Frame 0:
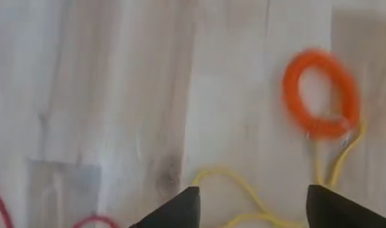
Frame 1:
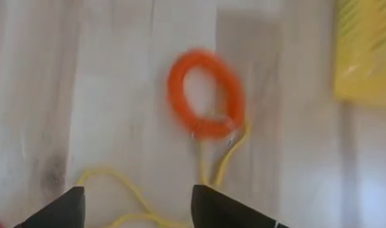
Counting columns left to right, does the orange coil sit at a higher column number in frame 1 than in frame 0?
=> no
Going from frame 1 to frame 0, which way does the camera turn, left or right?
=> left
